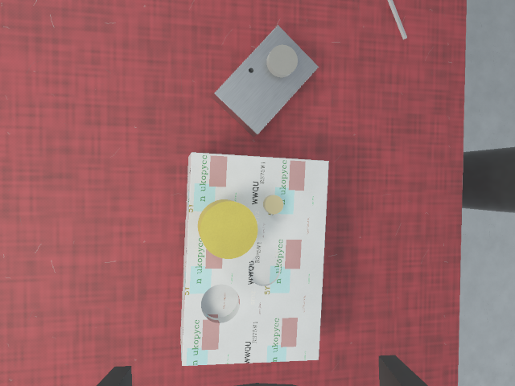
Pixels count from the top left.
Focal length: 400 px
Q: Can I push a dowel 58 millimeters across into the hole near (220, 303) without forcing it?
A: No.
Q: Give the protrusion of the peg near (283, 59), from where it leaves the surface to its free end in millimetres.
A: 8 millimeters.
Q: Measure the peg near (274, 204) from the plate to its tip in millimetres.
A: 7 millimeters.
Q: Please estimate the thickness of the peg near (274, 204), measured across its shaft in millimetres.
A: 14 millimeters.
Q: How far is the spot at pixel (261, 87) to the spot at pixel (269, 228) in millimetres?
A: 121 millimeters.
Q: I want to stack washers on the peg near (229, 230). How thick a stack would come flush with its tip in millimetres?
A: 28 millimeters.
